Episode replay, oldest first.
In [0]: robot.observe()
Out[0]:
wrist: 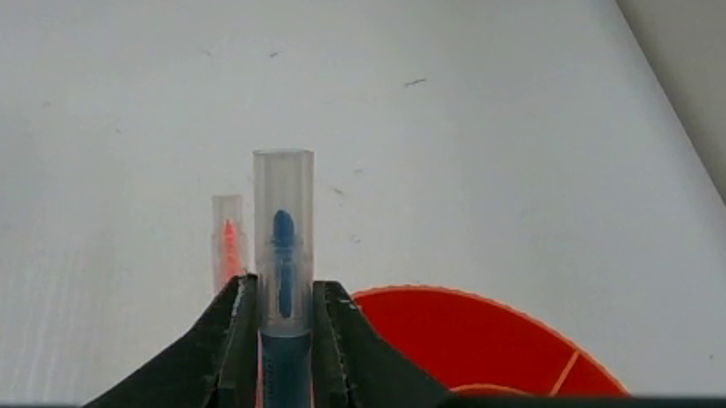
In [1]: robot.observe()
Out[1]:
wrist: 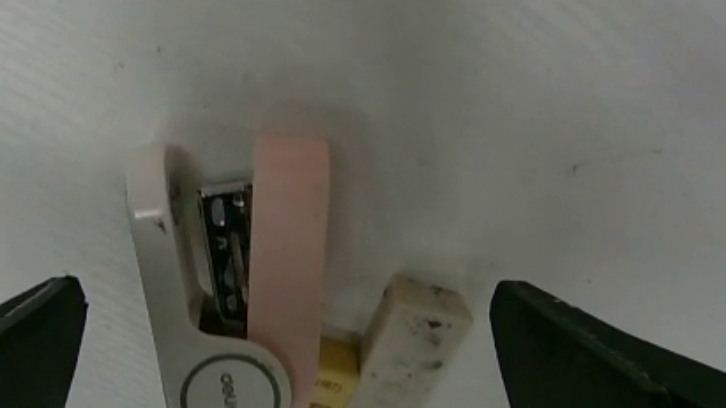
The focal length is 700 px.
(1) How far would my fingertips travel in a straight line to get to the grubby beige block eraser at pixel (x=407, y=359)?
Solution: 1.8 inches
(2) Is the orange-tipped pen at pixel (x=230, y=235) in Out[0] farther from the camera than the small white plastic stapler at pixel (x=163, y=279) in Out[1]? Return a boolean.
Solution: true
